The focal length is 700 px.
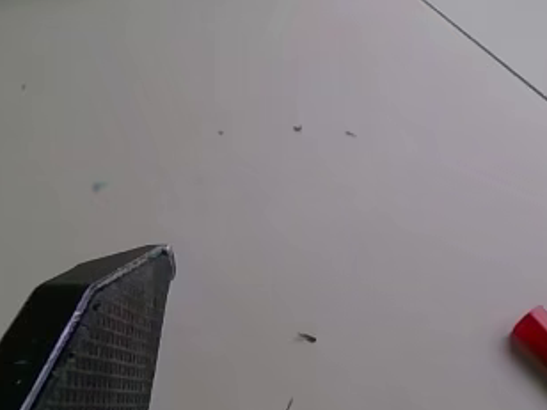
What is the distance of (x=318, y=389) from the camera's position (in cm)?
19.0

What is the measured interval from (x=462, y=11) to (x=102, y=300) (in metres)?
0.310

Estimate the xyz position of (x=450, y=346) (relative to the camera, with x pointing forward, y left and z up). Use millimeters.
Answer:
(208, -54, -43)

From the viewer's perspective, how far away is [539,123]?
0.987 feet

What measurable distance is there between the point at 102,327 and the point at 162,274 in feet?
0.078

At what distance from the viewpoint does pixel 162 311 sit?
102mm

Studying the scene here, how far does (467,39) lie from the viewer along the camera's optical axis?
0.331 m

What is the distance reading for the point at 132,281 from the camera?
88 millimetres

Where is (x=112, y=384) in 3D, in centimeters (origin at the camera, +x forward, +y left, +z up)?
(7.9, 1.8, -2.0)

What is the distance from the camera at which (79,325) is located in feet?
0.239

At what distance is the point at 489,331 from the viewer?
215 millimetres

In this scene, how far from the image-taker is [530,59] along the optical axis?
33.2 centimetres

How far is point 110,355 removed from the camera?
7.9 centimetres

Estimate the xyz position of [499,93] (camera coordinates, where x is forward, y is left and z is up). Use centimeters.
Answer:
(30.9, -10.1, 5.0)
